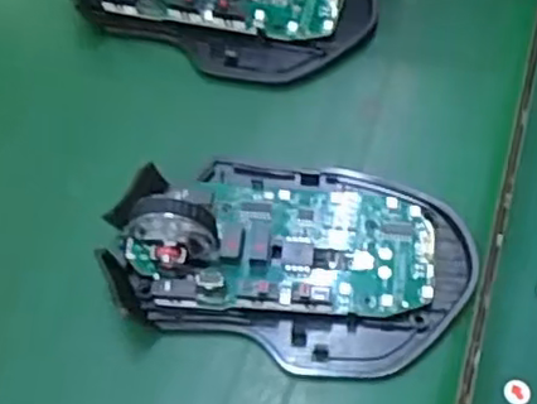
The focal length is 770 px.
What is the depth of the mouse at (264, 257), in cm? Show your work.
Opposite edges: (97, 255), (476, 286)
True size ≈ 12.1 cm
Size in the image = √((476 - 97)² + (286 - 255)²) = 380 px
Depth = focal length × true size / size in the image = 770 × 12.1 / 380 = 24.5 cm
